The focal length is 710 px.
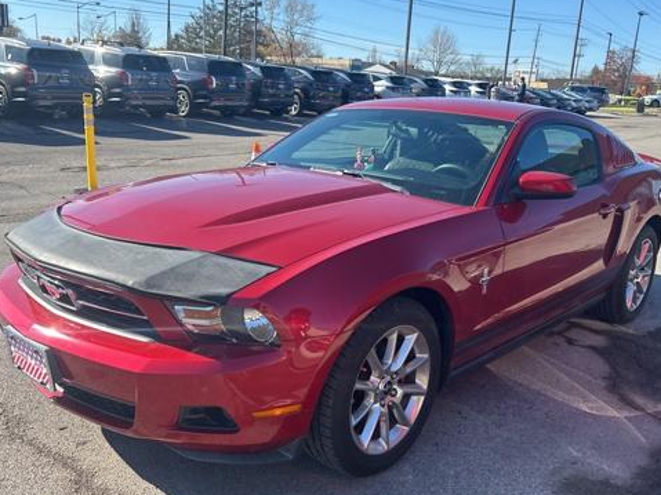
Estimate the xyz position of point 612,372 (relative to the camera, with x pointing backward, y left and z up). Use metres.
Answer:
(-4.38, -1.77, -0.79)

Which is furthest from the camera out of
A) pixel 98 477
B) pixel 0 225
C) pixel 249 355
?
pixel 0 225

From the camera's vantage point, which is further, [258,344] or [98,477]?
[98,477]

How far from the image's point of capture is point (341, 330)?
2644 millimetres

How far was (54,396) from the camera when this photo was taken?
281 cm

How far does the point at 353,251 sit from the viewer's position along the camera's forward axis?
9.12ft

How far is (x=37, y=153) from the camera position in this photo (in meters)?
12.9

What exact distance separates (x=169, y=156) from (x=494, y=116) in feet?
34.2

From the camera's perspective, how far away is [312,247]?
277 cm

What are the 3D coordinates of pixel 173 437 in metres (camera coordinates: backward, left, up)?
(-2.59, 0.58, -0.70)

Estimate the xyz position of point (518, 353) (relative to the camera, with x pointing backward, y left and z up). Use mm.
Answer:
(-4554, -1223, -692)

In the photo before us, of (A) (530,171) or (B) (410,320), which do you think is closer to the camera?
(B) (410,320)

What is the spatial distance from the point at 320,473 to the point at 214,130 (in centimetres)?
1721

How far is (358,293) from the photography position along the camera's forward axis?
270 centimetres

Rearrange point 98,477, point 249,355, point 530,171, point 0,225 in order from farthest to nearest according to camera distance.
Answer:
1. point 0,225
2. point 530,171
3. point 98,477
4. point 249,355

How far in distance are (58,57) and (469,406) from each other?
16.0 metres

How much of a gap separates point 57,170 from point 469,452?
9.66m

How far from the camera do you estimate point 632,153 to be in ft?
17.4

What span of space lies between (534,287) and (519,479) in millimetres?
1127

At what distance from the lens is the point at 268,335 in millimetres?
2518

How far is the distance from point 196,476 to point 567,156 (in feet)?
9.71

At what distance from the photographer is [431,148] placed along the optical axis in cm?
399

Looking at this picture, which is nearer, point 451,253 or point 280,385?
point 280,385
